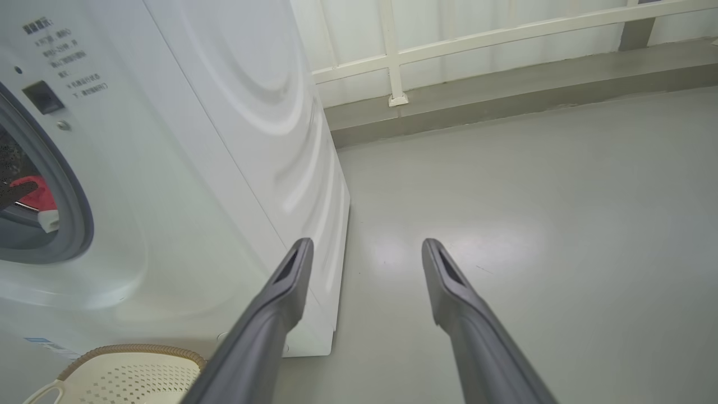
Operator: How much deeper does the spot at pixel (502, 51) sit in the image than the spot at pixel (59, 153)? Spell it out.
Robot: Eighty centimetres
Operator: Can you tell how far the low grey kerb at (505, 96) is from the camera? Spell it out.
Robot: Ninety centimetres
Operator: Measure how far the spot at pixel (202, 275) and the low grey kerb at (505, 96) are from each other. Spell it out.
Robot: Ninety-nine centimetres
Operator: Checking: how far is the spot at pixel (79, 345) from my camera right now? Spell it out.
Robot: Forty-seven centimetres
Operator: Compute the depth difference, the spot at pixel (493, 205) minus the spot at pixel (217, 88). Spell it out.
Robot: Forty centimetres
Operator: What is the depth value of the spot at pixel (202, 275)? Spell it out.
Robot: Thirty-one centimetres
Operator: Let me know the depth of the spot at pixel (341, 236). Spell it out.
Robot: Sixty-four centimetres
